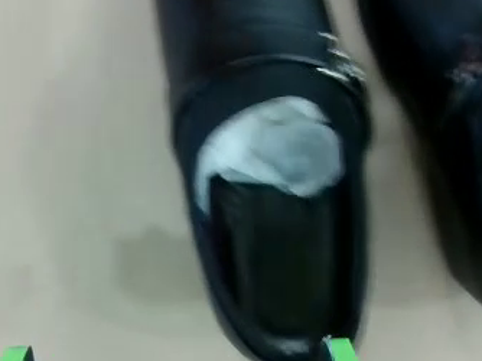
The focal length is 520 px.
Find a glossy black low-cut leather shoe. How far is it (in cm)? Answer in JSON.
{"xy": [267, 94], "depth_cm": 17.6}
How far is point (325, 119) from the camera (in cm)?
18.5
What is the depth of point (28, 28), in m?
0.275
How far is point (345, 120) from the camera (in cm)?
18.7
